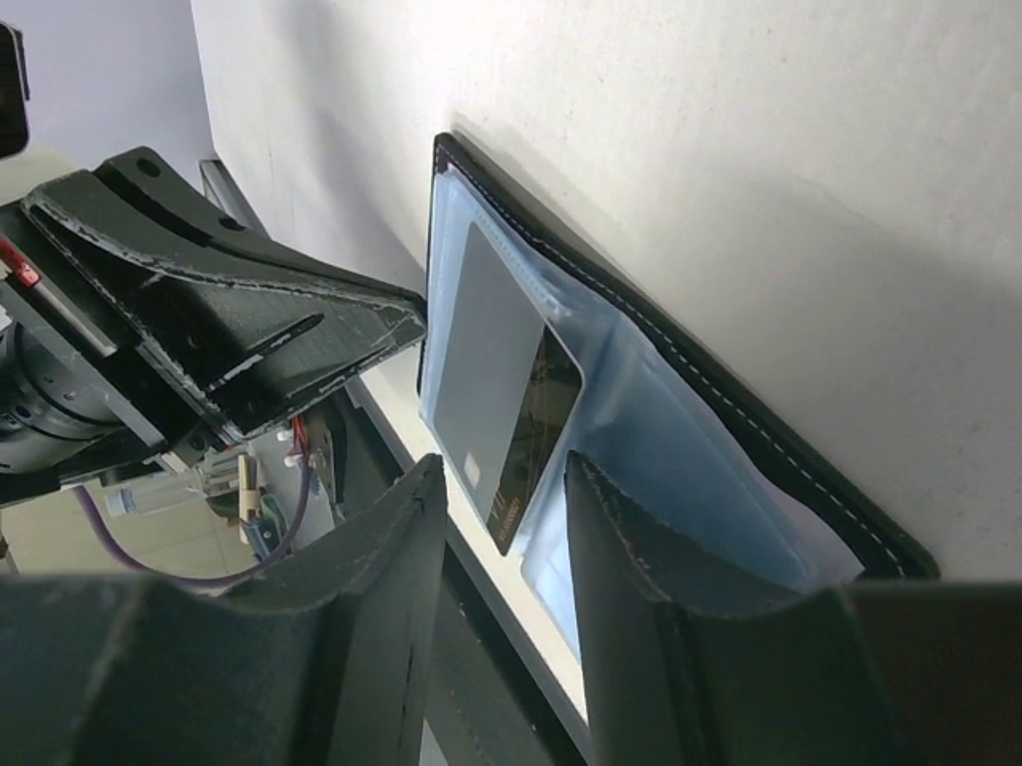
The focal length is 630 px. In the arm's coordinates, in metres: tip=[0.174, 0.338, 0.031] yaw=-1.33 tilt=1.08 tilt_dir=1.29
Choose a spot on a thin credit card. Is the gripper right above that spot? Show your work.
Thin credit card: pixel (554, 379)
Spot straight below the gripper: (533, 456)
Gap right in the image: about 0.003 m
Gap up in the image: about 0.021 m
Image right, in the arm's axes = (cos(yaw), sin(yaw)) = (cos(-1.33), sin(-1.33)) = (0.238, -0.971)
Image up, in the arm's axes = (-sin(yaw), cos(yaw)) = (0.971, 0.238)
Move = gap right * image right + gap up * image up = 0.003 * (0.238, -0.971) + 0.021 * (0.971, 0.238) = (0.021, 0.002) m
Target = tip + move = (0.174, 0.338) + (0.021, 0.002) = (0.195, 0.340) m
Distance to move = sqrt(0.021^2 + 0.002^2) = 0.021 m
Lined up (within 0.02 m)? 0.021 >= 0.02, so no
